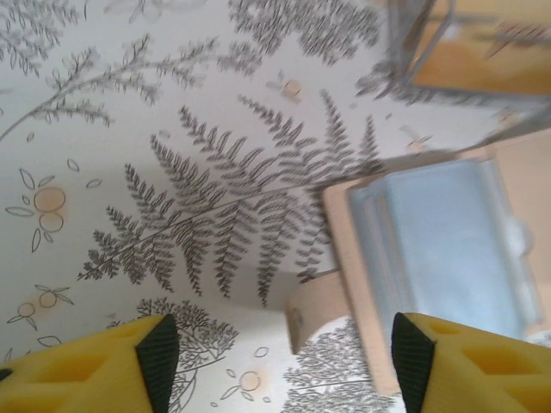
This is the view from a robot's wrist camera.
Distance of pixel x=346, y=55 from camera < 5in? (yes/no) No
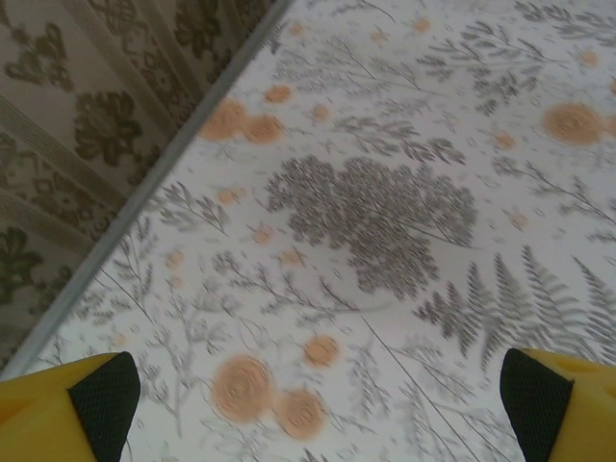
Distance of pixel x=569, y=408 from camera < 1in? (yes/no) No
